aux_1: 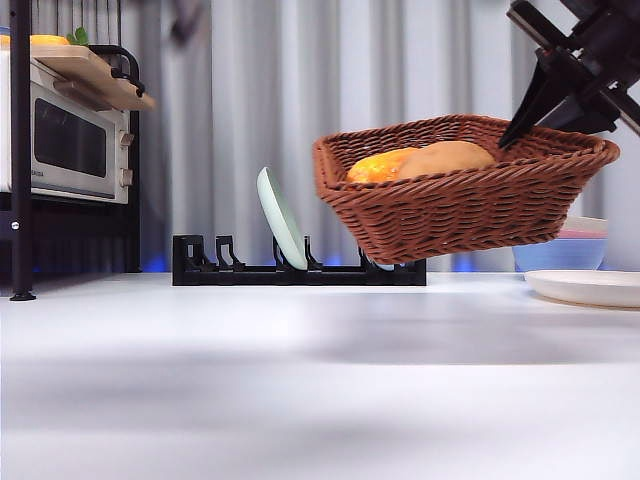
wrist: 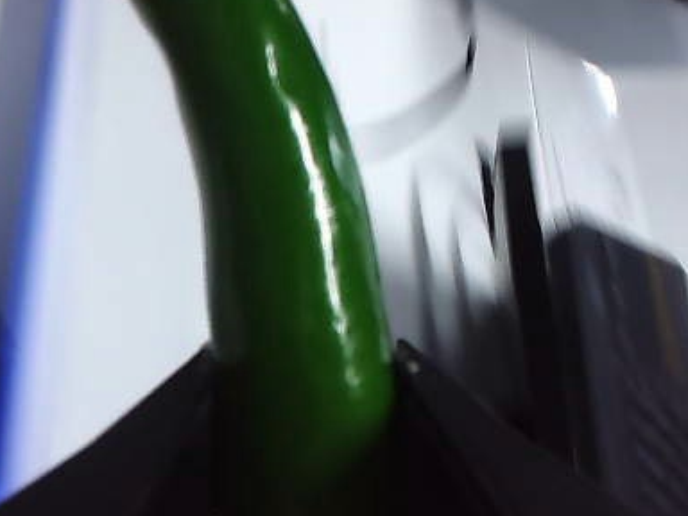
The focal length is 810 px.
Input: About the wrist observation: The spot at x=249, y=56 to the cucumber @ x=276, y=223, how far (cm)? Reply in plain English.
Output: 2.3 cm
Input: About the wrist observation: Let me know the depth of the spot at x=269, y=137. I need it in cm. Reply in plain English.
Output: The camera is 10.6 cm from the spot at x=269, y=137.
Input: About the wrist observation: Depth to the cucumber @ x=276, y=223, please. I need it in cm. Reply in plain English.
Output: 10.6 cm, roughly.
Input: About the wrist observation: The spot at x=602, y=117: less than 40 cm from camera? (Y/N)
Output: N
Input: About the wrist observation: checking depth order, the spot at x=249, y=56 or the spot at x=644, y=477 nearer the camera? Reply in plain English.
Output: The spot at x=249, y=56 is closer.
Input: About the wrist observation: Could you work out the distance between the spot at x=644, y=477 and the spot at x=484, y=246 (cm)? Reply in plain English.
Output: Around 17.2 cm.
